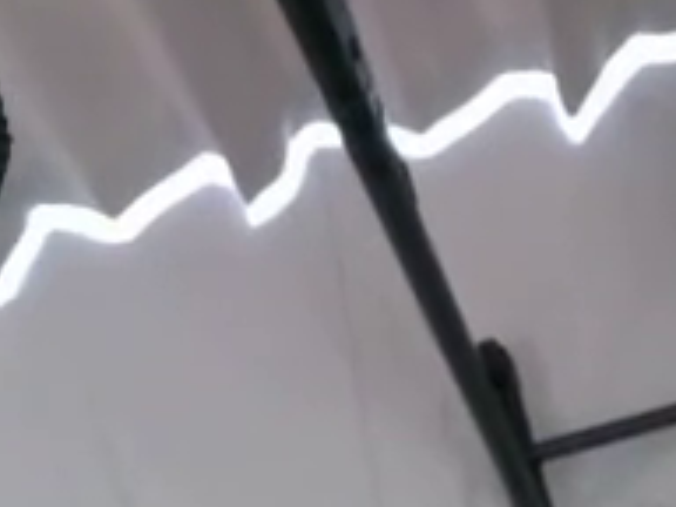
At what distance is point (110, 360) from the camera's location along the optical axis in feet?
4.259

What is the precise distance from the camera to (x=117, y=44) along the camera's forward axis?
1355 mm

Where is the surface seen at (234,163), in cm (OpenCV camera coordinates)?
(-12.8, -11.2, 141.1)

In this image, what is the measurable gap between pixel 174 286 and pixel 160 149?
208mm

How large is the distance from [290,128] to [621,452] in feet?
1.880

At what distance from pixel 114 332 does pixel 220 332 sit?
0.128 metres

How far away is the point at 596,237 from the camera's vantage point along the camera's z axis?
1231 mm

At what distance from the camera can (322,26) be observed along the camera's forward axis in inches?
23.00

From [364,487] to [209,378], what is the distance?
0.219 metres

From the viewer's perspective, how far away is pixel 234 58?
1.404m

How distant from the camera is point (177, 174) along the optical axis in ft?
4.653

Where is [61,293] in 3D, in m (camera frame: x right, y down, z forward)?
(-0.326, 0.046, 1.366)

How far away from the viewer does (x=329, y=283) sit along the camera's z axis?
1.281m

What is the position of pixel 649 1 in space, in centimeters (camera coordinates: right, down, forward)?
(37.9, -30.7, 137.4)

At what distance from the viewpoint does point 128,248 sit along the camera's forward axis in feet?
4.515

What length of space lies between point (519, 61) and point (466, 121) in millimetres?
112

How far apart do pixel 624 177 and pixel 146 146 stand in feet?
1.949

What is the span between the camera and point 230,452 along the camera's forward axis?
3.950 ft
